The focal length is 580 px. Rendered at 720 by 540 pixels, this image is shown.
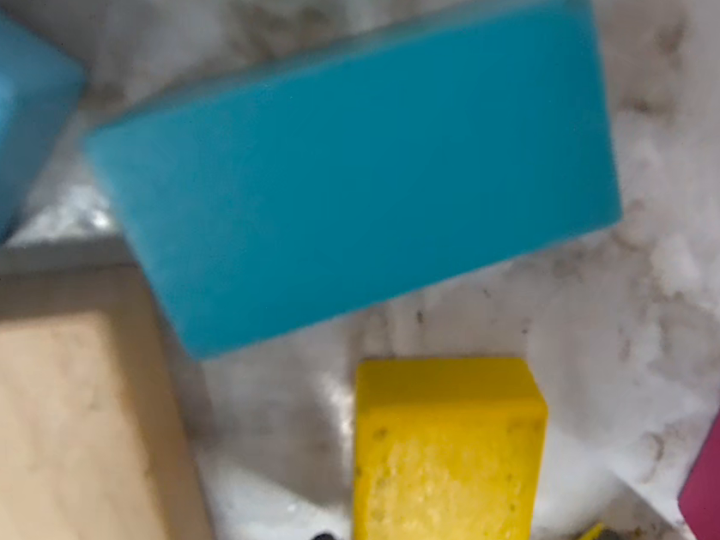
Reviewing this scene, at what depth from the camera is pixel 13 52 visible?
6.8 centimetres

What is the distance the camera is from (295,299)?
63 millimetres

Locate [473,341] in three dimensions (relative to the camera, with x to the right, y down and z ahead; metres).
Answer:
(0.019, 0.011, 0.094)

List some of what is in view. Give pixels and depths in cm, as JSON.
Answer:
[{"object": "short yellow block", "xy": [439, 527], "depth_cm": 8.9}]

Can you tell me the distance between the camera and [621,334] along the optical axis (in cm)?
9.4

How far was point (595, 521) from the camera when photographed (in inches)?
4.38

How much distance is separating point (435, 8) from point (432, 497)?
0.065 meters

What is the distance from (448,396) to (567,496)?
43 mm

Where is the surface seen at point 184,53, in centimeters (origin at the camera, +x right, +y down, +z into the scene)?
(-2.1, -2.6, 7.7)

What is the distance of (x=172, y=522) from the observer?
0.092m

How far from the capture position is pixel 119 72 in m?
0.078

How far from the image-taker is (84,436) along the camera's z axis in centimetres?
8.2

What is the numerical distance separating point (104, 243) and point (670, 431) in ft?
0.327

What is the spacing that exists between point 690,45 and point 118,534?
103 mm

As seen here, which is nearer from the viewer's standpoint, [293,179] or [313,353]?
[293,179]

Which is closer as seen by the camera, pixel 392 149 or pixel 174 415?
pixel 392 149

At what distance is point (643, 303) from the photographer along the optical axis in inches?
3.61

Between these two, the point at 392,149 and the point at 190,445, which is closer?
the point at 392,149
